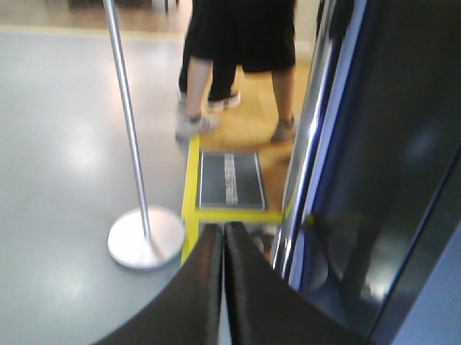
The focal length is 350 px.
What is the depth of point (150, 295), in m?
1.119
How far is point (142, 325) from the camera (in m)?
0.064
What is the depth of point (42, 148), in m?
1.776
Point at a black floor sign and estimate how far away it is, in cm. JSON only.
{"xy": [229, 177], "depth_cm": 163.2}
